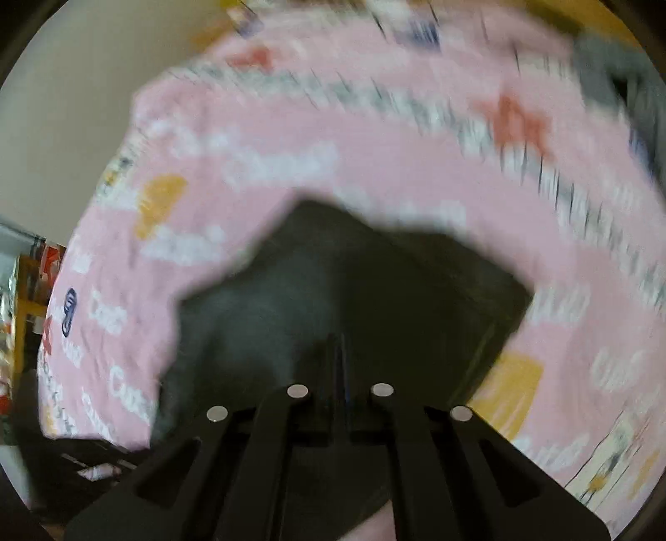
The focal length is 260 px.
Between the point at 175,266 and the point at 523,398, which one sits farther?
the point at 175,266

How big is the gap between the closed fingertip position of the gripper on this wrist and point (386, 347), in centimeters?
11.2

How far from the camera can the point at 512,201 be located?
25.2 cm

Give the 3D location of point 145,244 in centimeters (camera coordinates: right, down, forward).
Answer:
(-29.4, -5.5, 32.4)

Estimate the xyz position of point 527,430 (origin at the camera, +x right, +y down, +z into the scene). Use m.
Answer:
(0.209, 0.162, 0.186)

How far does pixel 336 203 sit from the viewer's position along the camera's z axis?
281mm

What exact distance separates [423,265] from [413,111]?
238 millimetres

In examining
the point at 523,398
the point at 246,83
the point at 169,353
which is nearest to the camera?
the point at 523,398

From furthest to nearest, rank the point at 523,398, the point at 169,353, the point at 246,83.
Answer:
the point at 246,83, the point at 169,353, the point at 523,398

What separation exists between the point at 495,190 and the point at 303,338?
0.921 feet

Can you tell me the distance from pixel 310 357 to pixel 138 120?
672 millimetres

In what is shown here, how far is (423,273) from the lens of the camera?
9.44 inches

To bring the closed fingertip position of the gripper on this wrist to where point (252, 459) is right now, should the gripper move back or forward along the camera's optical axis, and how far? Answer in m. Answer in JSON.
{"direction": "back", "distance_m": 0.080}

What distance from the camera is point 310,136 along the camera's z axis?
0.317 metres

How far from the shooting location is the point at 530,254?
0.766 ft

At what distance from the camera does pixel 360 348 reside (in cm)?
23.0

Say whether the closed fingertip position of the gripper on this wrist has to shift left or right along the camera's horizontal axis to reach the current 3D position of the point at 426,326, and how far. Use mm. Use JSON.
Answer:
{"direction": "right", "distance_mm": 84}

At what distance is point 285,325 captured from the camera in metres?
0.249

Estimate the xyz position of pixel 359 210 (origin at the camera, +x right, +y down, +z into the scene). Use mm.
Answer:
(27, -75, 277)

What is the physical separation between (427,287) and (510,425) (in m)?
0.178

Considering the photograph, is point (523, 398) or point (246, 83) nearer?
point (523, 398)

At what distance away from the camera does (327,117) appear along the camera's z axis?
0.322m

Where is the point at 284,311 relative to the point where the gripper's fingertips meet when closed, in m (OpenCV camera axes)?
(-0.050, -0.005, 0.124)

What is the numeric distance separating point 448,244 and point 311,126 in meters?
0.246

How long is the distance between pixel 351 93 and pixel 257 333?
36.9 centimetres

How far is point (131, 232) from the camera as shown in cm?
33.9

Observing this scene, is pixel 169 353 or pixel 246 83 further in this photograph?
pixel 246 83
